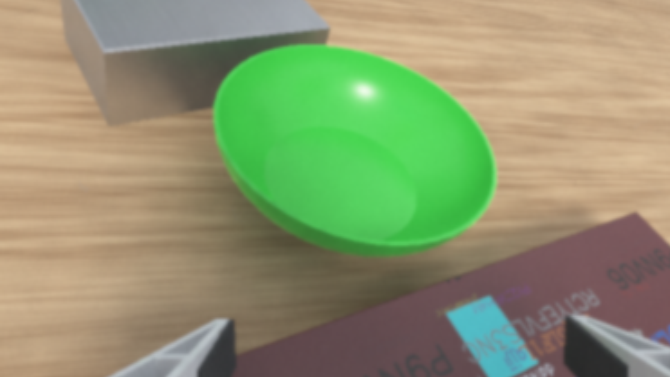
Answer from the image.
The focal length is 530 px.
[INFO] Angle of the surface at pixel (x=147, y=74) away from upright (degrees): 0
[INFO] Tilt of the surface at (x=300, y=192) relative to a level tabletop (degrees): 0
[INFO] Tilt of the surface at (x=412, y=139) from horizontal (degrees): 42
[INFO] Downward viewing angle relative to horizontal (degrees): 45
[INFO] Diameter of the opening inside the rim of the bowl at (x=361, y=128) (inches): 4.0
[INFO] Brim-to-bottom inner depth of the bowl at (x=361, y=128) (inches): 1.1
